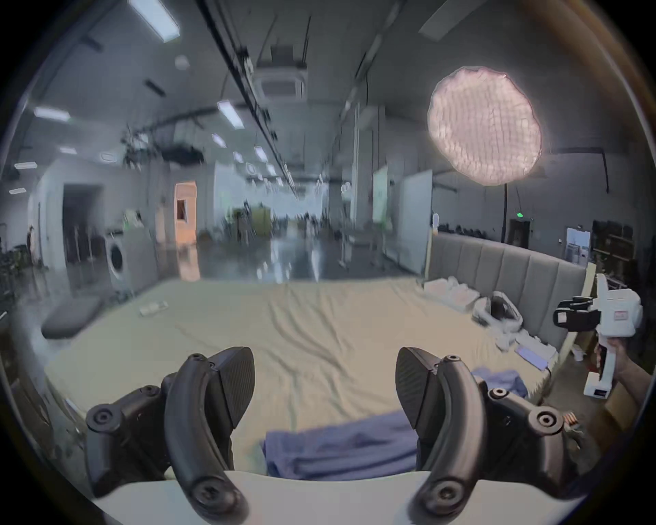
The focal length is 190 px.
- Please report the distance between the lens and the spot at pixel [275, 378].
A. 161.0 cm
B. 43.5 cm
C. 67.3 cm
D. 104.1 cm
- B
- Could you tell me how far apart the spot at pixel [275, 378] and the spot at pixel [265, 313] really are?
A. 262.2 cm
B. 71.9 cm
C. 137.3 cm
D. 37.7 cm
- D
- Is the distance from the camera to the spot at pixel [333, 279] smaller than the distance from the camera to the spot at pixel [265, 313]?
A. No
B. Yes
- A
